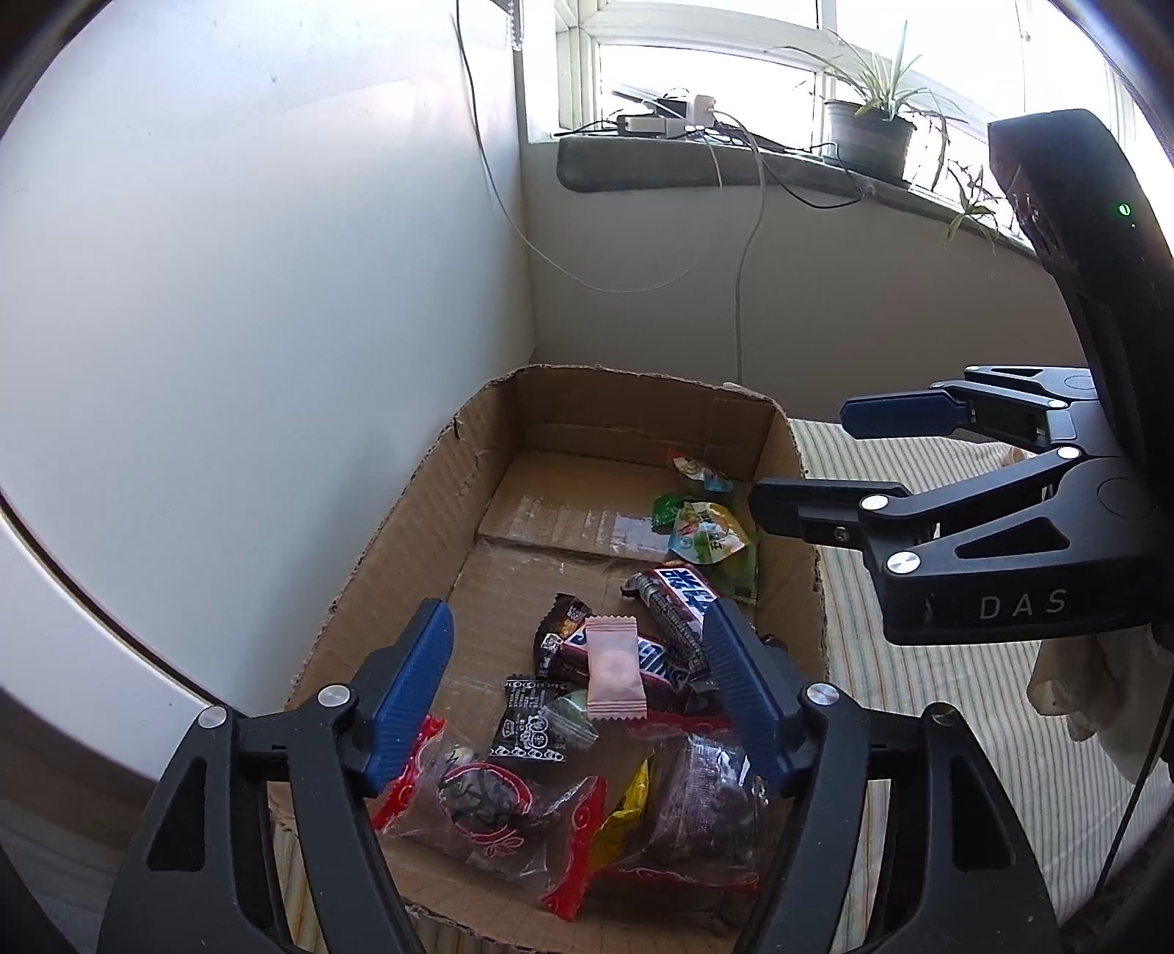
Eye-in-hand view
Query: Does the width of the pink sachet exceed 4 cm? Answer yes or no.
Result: No
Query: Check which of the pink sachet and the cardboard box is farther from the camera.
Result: The cardboard box
